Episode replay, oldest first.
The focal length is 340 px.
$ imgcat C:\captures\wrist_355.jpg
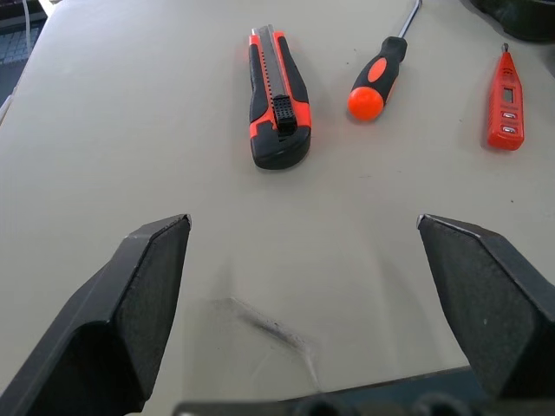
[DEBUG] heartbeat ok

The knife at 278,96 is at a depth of 19.5 cm.
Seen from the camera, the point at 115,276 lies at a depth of 6.6 cm.
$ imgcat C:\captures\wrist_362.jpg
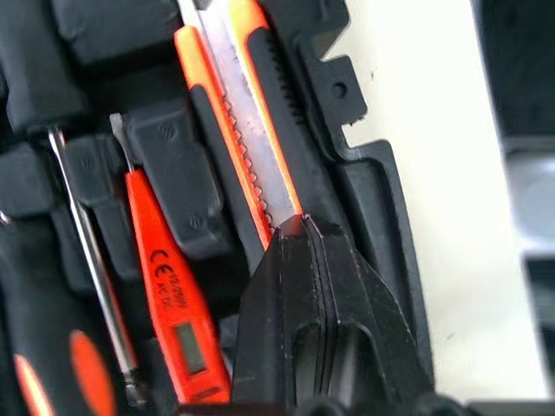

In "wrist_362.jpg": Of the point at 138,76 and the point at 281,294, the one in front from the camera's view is the point at 281,294.
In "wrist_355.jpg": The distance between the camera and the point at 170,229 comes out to 8.8 cm.
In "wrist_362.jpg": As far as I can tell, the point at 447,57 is 11.6 cm from the camera.
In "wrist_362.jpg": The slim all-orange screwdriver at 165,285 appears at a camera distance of 10.5 cm.
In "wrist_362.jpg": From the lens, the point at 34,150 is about 10.1 cm away.
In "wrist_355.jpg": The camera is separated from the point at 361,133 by 20.2 cm.
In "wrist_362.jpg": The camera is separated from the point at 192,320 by 10.6 cm.
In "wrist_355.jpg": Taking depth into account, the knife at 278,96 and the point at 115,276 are 15.3 cm apart.
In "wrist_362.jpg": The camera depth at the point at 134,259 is 10.7 cm.
